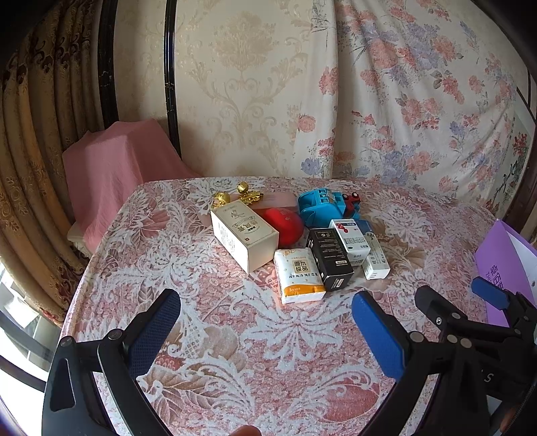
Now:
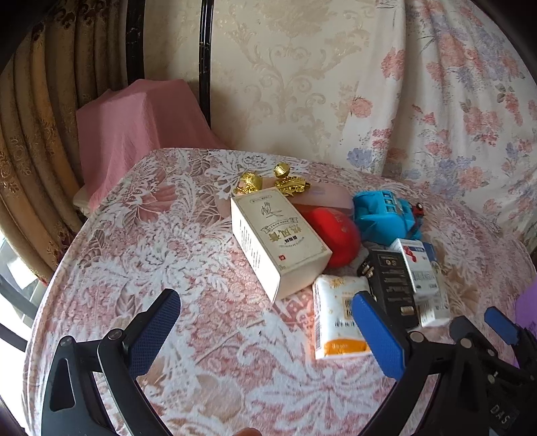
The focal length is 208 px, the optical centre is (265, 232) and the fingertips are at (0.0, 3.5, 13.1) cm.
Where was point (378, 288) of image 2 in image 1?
[316, 252]
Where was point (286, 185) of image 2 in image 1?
[246, 197]
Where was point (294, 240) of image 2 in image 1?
[254, 229]
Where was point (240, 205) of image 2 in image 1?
[217, 213]
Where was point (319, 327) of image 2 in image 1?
[279, 281]
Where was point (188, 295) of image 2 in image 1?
[191, 279]
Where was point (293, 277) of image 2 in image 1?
[257, 253]
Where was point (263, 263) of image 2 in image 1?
[236, 246]
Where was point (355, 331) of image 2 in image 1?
[304, 280]
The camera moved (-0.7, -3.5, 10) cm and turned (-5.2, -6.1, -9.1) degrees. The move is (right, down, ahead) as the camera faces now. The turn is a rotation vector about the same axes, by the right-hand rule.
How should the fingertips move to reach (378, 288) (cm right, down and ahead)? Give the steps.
Match in image 1: (316, 252)
Lens distortion: too large to triangulate
Estimated depth ≈ 15.9 cm
Right of the camera ≈ 10.1 cm
Down from the camera ≈ 5.0 cm
From the fingertips = (right, down, depth) - fingertips = (10.1, 5.0, 15.9) - (0.0, 3.5, 13.1) = (10.1, 1.5, 2.8) cm
If I closed now, would that point be between the fingertips? no
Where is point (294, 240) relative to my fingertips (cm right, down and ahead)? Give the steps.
Match in image 1: (254, 229)
Lens distortion: small
Without the rotation = (254, 229) rotated by (5.2, 6.1, 9.1) degrees = (278, 210)
Parallax in y = 210 - 240 = -30 px
Pixels from centre = 210 - 232 = -22 px
Depth = (focal length × move down - pixels from centre × move ahead) / parallax = (208 × (-3.5) - (-22) × 10) / (-30) = (-728 - (-220)) / (-30) = -508 / (-30) = 16.9 cm
Right of the camera = (x - centre x) × depth / focal length = (294 - 265) × 16.9 / 208 = 2.4 cm
Down from the camera = (y - centre y) × depth / focal length = (240 - 232) × 16.9 / 208 = 0.6 cm
From the fingertips = (right, down, depth) - fingertips = (2.4, 0.6, 16.9) - (0.0, 3.5, 13.1) = (2.4, -2.9, 3.8) cm
If I closed now, would that point be between the fingertips? no
